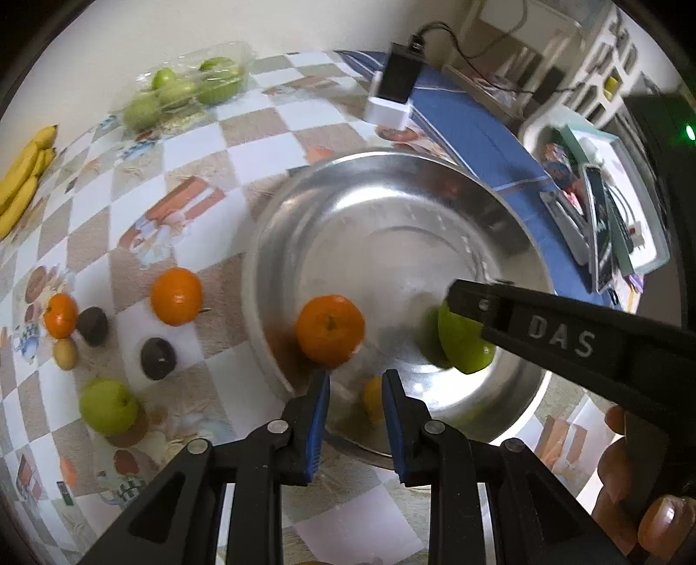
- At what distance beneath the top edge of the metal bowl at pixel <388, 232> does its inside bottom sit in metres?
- 0.032 metres
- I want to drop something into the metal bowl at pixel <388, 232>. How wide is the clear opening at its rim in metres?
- 0.215 metres
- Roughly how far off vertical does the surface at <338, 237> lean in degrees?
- 86°
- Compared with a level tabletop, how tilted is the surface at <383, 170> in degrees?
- 56°
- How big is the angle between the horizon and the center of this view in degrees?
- 66°
